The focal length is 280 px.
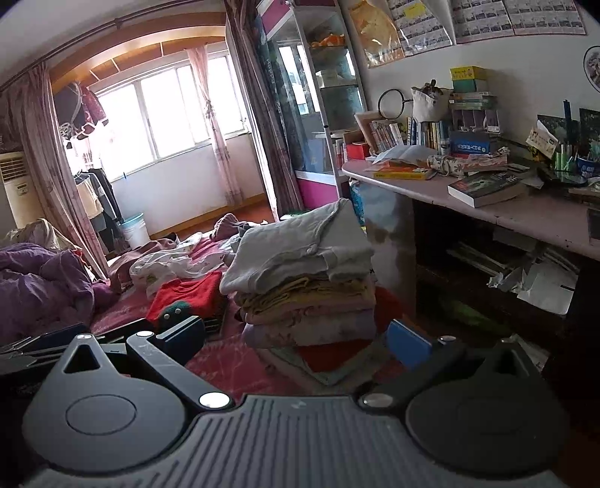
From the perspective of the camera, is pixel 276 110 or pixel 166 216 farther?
pixel 166 216

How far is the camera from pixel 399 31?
1.073 m

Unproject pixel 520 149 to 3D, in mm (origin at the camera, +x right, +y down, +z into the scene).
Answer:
(821, -385, 721)

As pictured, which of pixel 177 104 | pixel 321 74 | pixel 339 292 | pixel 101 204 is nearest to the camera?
pixel 339 292

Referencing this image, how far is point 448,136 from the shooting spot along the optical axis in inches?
40.80

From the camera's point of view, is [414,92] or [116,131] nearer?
[414,92]

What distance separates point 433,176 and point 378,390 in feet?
3.558

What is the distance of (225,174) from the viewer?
11.429 ft

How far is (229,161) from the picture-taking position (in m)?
3.480

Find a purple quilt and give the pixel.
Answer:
(41,285)

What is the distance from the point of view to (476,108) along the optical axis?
865 millimetres

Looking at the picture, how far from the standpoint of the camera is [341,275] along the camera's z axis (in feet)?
1.172

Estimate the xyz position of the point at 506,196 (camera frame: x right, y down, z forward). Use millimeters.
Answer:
(602, -166, 620)

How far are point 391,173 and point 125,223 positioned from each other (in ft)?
9.664

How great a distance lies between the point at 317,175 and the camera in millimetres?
2050

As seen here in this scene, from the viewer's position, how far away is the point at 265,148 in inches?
88.61

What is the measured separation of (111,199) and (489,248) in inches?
134.43

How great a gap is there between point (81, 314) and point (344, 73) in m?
1.965
